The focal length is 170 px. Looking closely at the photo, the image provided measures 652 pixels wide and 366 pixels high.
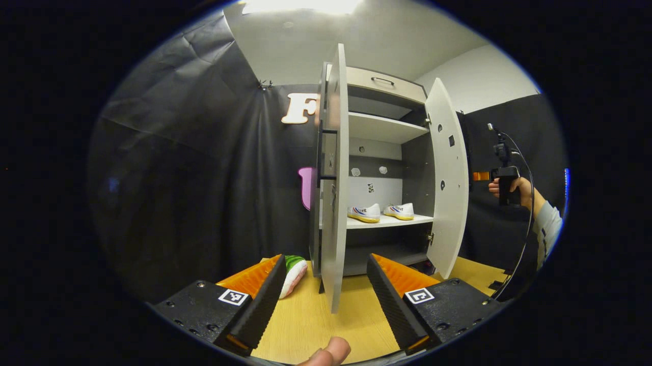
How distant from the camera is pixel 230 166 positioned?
0.717 meters

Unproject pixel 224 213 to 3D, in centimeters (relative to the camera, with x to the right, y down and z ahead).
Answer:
(-48.1, 15.5, 65.5)

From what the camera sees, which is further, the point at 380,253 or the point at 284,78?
the point at 284,78

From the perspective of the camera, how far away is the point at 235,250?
700 millimetres

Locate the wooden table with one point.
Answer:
[306,320]

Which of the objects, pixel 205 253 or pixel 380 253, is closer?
pixel 205 253

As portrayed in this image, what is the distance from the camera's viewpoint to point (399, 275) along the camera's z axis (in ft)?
0.328

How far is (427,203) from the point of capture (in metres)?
0.646

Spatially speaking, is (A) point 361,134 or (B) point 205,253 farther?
(A) point 361,134

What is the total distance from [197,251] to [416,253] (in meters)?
0.918

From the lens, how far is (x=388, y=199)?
0.884m

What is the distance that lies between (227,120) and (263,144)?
360 mm

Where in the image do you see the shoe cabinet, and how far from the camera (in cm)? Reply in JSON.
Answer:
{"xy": [386, 168], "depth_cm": 88.6}

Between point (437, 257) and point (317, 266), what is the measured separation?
49.9cm

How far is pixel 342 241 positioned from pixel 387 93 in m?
0.730

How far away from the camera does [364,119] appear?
612mm

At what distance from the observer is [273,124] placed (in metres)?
1.008

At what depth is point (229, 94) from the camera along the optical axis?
0.586 meters

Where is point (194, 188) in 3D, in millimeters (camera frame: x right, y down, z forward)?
(-461, 13, 434)
